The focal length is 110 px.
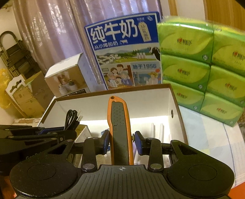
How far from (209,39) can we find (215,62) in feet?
0.174

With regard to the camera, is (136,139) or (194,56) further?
(194,56)

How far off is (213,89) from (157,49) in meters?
0.189

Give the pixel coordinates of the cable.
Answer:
(71, 118)

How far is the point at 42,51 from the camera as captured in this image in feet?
3.879

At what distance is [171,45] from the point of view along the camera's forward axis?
8.72 inches

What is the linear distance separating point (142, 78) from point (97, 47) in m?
0.184

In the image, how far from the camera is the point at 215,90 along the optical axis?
21.3 centimetres

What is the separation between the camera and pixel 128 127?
144 millimetres

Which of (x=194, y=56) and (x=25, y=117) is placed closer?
(x=194, y=56)

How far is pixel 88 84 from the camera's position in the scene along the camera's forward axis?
1.205 ft

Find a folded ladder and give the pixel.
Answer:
(14, 56)

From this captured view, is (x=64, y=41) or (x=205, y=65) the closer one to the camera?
(x=205, y=65)

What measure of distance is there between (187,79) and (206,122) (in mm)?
144

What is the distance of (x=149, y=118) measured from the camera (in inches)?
13.06

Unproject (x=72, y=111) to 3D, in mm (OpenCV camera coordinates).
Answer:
(-82, 10, 179)

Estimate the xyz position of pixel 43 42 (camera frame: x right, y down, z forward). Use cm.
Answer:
(-105.6, -85.5, 108.0)

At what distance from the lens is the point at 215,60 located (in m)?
0.170

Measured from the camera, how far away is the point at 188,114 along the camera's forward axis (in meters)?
0.307
